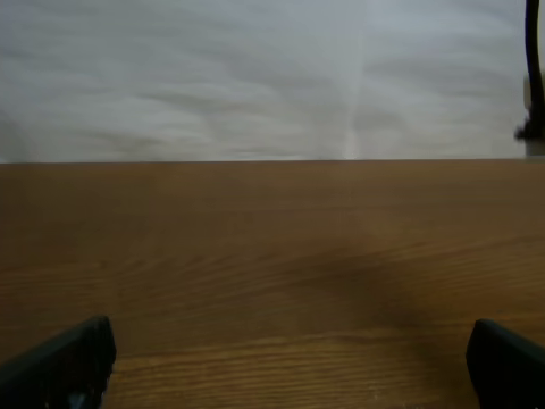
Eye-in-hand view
The actual distance between the surface at [449, 345] and the surface at [283, 90] is close to 45.2 cm.
The surface at [365, 158] is at a depth of 69.9 cm.
The distance between the camera and the surface at [429, 358] comes out to 30.3 cm.
The depth of the surface at [168, 80] is 57.6 cm.
